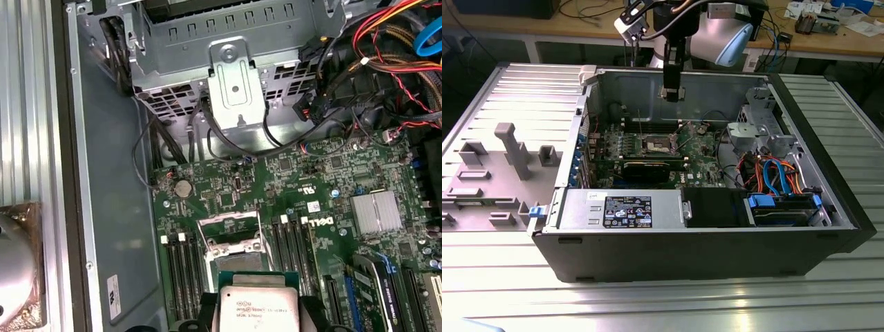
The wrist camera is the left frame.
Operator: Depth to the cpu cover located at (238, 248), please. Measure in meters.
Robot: 0.306 m.
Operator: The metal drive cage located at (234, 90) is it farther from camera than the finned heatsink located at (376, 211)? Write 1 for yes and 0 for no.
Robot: 0
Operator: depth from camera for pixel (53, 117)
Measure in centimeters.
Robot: 38.0 cm.
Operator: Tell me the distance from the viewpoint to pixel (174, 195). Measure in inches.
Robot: 12.9 in.
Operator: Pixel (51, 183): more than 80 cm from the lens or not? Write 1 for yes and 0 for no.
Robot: 0
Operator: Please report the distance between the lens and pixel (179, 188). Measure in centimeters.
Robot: 32.3 cm.
